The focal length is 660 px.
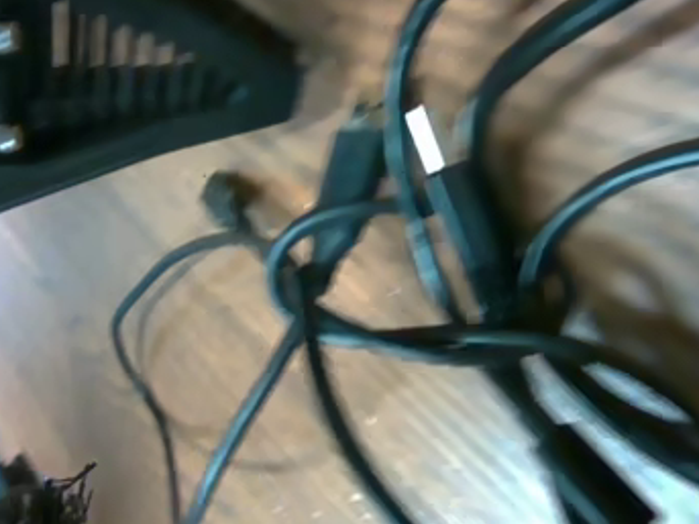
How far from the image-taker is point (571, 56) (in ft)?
0.407

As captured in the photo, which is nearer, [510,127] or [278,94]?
[510,127]

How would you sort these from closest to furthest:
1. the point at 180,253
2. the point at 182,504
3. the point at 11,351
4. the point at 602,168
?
the point at 602,168 → the point at 180,253 → the point at 182,504 → the point at 11,351

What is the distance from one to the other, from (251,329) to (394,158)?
4.16 inches

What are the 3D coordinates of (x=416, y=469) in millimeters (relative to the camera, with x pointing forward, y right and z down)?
(183, 19, 58)

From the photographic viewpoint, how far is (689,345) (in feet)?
0.388

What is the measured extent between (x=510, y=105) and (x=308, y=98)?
6.5 centimetres

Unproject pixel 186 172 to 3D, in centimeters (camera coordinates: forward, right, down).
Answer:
(23.9, -5.7, -3.2)

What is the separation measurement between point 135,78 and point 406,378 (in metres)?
0.099

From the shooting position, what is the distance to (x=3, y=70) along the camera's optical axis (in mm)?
131

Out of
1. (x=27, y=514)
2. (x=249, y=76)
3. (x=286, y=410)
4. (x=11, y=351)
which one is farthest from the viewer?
(x=11, y=351)

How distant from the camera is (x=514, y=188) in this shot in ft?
0.460

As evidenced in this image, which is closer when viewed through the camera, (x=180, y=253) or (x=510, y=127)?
(x=510, y=127)

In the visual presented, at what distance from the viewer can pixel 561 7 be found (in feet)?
0.393

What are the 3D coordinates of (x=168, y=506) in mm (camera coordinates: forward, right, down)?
(322, -87, 118)

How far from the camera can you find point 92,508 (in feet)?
1.343

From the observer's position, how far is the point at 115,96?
0.479 feet

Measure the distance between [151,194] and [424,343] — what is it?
0.162 meters

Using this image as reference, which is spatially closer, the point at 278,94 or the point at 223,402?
the point at 278,94

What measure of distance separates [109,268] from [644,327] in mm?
248

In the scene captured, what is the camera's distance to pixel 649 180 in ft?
0.386

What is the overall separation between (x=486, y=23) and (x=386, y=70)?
0.031m

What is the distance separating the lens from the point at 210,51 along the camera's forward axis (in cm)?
14.5
